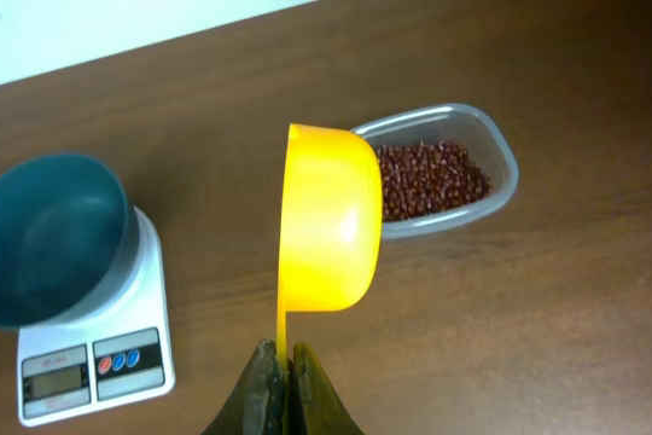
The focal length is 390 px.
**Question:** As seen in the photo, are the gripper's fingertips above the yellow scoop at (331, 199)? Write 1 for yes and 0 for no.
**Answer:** 0

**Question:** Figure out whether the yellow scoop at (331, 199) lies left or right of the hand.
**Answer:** right

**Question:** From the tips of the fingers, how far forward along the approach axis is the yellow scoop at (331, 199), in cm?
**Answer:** 2.2

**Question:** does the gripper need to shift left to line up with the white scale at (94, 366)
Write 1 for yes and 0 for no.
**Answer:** 1

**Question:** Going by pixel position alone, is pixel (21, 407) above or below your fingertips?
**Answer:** below

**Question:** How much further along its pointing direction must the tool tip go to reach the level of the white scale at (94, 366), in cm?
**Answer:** 21.0

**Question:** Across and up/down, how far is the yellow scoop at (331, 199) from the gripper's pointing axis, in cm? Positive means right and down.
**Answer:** [1.1, -3.3]

